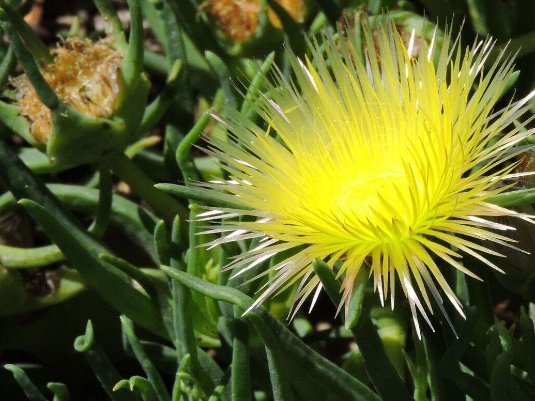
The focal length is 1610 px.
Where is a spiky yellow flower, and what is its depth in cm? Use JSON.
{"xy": [375, 169], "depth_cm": 20.0}
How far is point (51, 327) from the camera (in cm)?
26.1
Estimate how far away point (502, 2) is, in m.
0.256
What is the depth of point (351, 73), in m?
0.210
